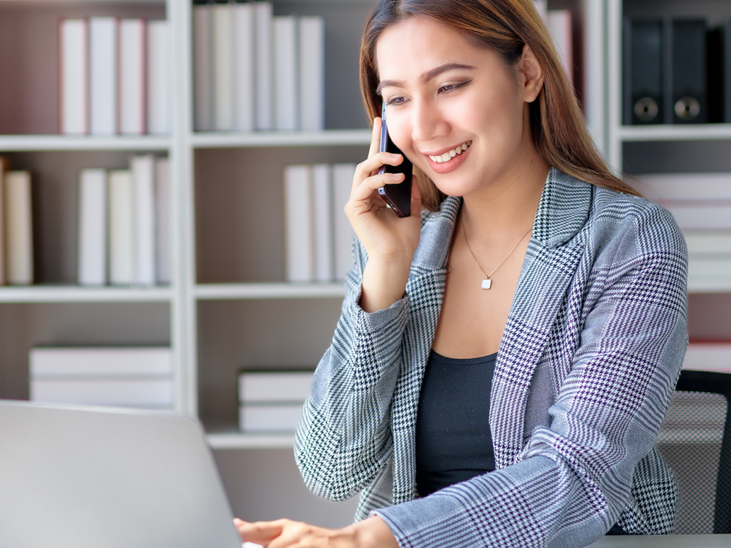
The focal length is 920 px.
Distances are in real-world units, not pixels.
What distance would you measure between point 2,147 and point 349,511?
4.39ft

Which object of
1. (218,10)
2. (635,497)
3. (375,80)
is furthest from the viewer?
(218,10)

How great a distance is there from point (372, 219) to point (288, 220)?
37.0 inches

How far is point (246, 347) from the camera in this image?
2505 mm

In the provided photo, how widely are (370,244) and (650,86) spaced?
3.84 ft

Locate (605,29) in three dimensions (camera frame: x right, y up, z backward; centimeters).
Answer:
(57, 58, -223)

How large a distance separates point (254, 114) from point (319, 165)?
0.20 m

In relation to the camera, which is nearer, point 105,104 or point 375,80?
point 375,80

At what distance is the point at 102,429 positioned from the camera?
0.69m

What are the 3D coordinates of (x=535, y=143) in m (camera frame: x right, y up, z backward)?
(0.26, 0.20, -1.41)

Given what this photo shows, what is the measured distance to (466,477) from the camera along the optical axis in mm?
1295

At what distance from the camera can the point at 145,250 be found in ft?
7.33

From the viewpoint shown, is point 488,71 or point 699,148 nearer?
point 488,71

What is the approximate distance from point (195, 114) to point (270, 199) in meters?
0.36

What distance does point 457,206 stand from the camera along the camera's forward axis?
4.88 feet

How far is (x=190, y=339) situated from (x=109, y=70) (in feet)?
2.23

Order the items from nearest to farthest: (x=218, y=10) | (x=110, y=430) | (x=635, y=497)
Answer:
1. (x=110, y=430)
2. (x=635, y=497)
3. (x=218, y=10)

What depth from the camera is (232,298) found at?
2.51 meters

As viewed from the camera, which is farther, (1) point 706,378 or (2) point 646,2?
(2) point 646,2

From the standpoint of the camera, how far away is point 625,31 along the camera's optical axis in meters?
2.18

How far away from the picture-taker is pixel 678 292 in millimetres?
1157

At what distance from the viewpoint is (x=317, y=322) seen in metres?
2.53

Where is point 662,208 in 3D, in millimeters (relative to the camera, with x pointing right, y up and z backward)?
(403, 88, -1268)
